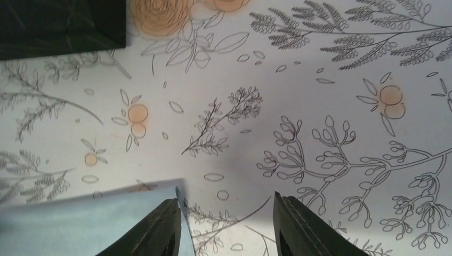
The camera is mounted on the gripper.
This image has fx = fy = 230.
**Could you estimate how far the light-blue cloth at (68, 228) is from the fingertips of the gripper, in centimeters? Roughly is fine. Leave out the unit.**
12

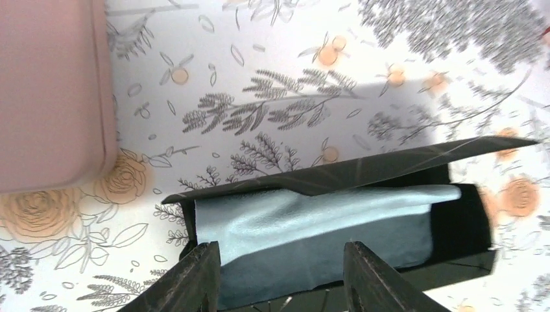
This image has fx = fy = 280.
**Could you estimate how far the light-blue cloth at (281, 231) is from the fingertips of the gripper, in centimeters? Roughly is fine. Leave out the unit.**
4

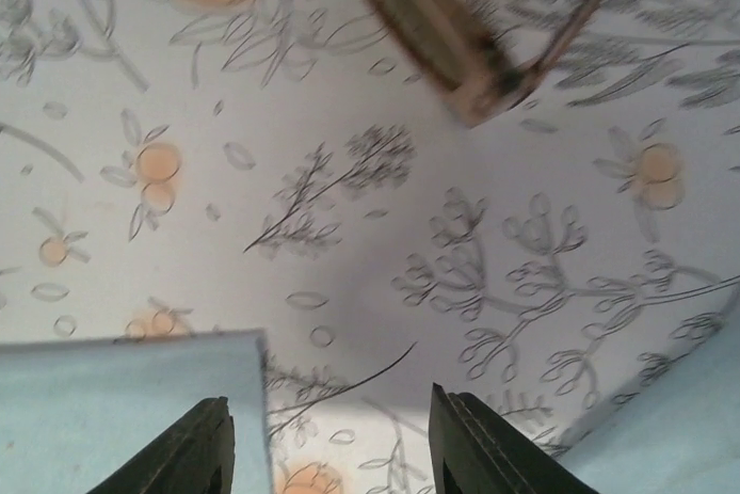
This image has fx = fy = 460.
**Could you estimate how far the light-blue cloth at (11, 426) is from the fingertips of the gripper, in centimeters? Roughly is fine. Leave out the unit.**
11

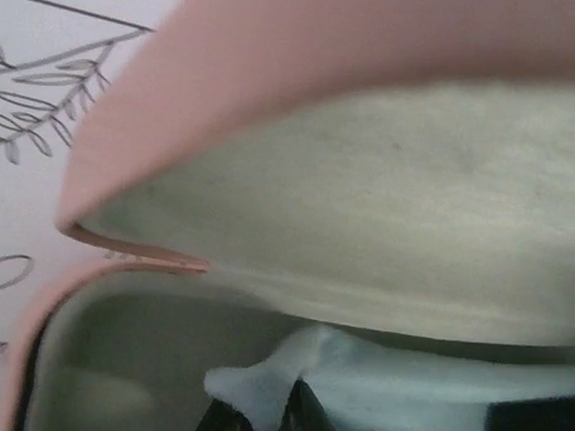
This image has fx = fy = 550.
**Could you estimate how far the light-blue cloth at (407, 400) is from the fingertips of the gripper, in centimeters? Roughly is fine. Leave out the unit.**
4

